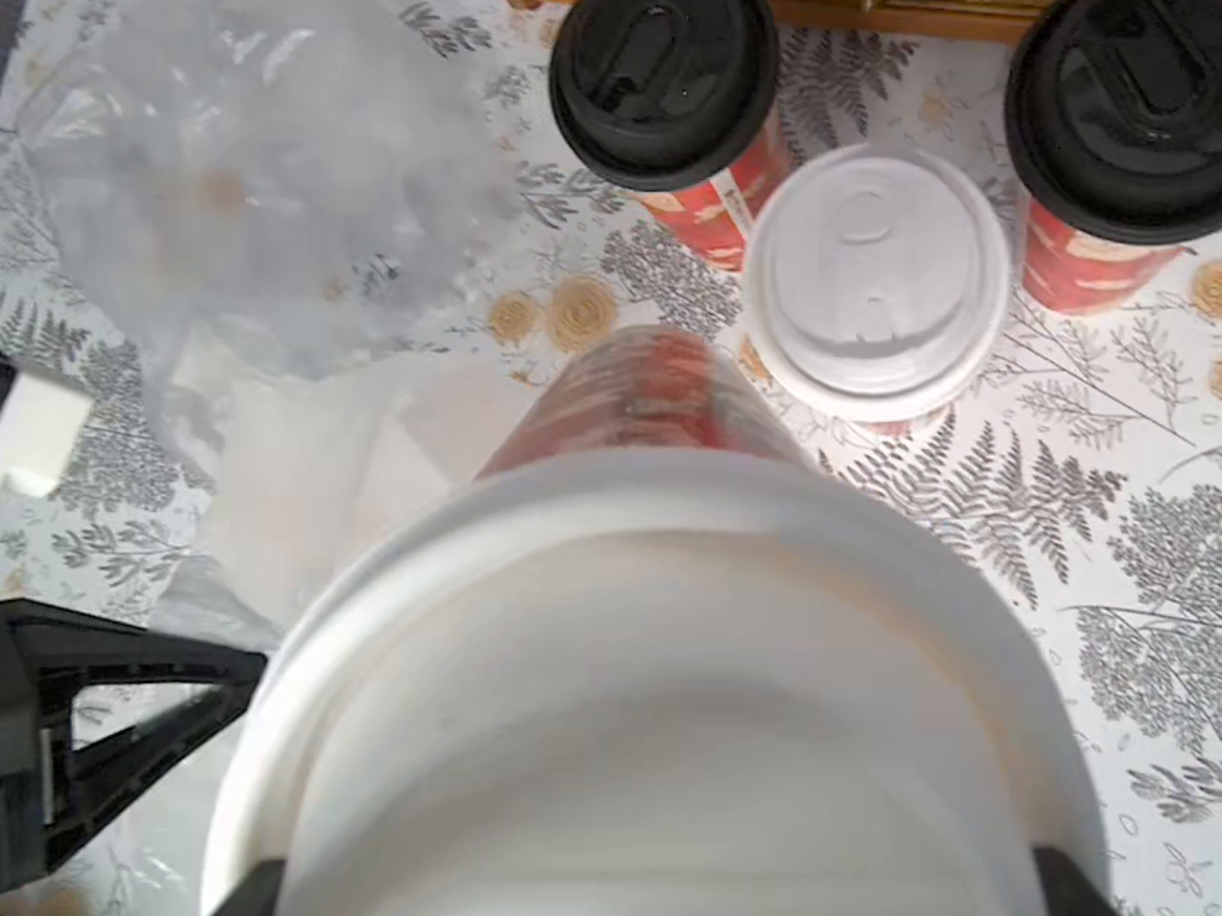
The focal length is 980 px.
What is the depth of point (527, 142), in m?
0.584
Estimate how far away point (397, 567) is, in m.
0.088
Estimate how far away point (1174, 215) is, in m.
0.313
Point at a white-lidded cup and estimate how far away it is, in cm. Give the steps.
Location: (883, 255)
Opposite edges: (751, 236), (1000, 330)
Apparent span = sqrt((1000 - 751)^2 + (330 - 236)^2) = 266 px
True span: about 8.6 cm
Distance = focal length * true span / apparent span = 980 * 8.6 / 266 = 31.7 cm
